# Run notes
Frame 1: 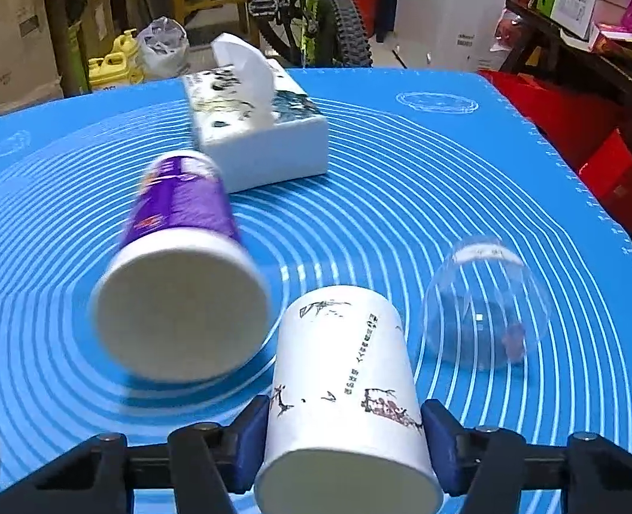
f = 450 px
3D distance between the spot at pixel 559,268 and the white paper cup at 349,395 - 22.1 centimetres
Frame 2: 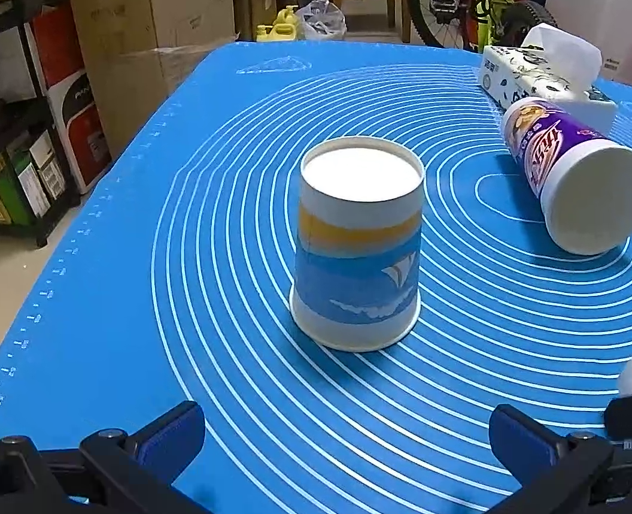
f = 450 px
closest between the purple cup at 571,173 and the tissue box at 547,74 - the purple cup
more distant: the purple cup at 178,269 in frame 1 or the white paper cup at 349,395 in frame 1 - the purple cup
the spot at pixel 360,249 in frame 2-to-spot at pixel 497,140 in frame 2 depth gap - 18.8 centimetres
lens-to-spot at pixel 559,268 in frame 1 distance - 27.0 centimetres
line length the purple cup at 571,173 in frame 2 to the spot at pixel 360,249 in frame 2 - 14.3 centimetres
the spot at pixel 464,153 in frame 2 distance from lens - 34.8 centimetres
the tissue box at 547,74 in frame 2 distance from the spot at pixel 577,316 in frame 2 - 25.2 centimetres
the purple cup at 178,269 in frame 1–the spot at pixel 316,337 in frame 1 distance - 6.5 centimetres
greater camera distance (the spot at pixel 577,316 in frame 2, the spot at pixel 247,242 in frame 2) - the spot at pixel 247,242 in frame 2
